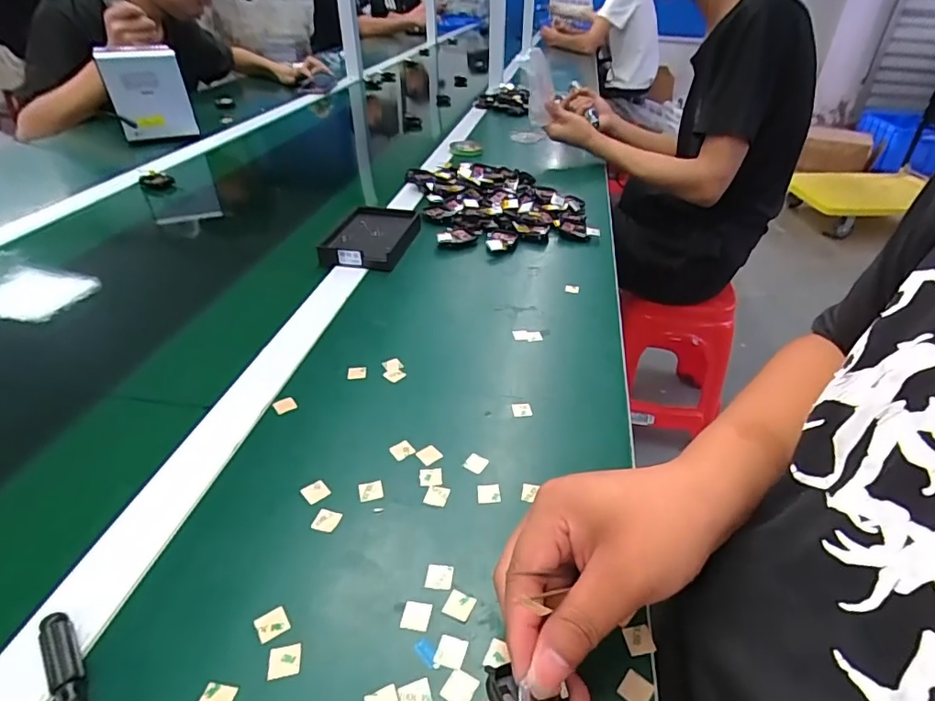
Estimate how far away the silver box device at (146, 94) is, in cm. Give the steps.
Edge pixels: (93, 50), (199, 135)
Real size ≈ 25.3 cm
Size in the image = √((199 − 93)² + (135 − 50)²) = 136 px
Focal length ≈ 520 px
Distance from the camera = focal length × real size ÷ size in the image = 520 × 25.3 ÷ 136 = 96.7 cm
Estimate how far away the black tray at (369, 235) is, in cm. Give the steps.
Edge pixels: (319, 261), (419, 215)
Real size ≈ 14.2 cm
Size in the image = √((419 − 319)² + (261 − 215)²) = 110 px
Distance from the camera = focal length × real size ÷ size in the image = 520 × 14.2 ÷ 110 = 67.1 cm
